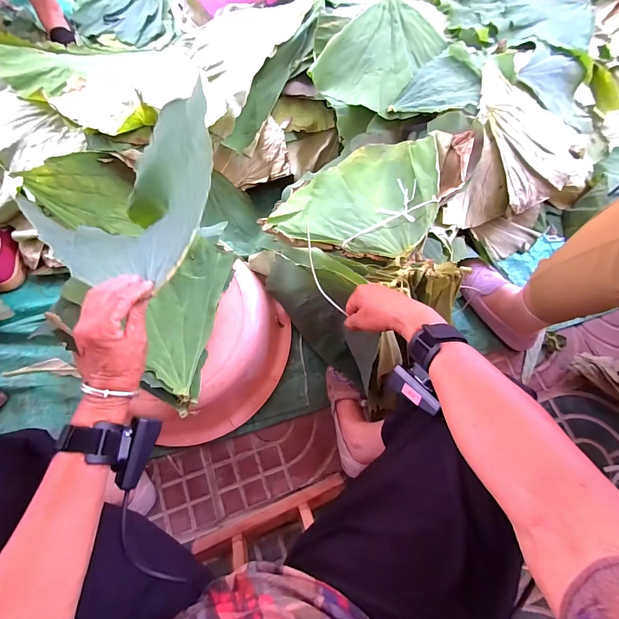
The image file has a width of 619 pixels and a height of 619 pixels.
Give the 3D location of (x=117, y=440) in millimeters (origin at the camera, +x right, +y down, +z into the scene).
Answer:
(-189, 127, 326)

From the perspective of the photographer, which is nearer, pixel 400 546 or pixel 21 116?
pixel 400 546

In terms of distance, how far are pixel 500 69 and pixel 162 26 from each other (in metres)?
1.04

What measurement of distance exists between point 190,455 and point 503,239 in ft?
2.95

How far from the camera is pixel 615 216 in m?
0.50

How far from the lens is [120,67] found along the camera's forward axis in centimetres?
81.3

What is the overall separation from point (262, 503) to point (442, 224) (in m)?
0.69

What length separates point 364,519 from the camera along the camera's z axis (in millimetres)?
367

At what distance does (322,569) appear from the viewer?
0.36m

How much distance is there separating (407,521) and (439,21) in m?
1.09

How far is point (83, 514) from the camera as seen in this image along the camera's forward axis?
0.29 m

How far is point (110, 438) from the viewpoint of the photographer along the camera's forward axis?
31.8 cm

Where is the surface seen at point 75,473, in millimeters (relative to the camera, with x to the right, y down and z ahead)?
(-211, 146, 298)

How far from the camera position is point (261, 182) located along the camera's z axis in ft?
2.76

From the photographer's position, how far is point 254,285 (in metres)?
0.67

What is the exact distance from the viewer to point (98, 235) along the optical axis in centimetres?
49.8

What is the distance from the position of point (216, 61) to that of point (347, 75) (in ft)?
1.17

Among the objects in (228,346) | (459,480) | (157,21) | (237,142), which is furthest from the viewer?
(157,21)

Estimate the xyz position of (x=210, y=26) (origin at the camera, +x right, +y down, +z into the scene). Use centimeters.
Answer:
(-27.7, -78.2, 88.0)

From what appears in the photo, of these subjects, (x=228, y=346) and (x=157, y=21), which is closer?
(x=228, y=346)

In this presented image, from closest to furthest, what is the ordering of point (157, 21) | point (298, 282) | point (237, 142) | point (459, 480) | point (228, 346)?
point (459, 480), point (228, 346), point (298, 282), point (237, 142), point (157, 21)

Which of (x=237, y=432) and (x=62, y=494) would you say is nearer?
(x=62, y=494)

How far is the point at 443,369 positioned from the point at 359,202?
47.2 cm
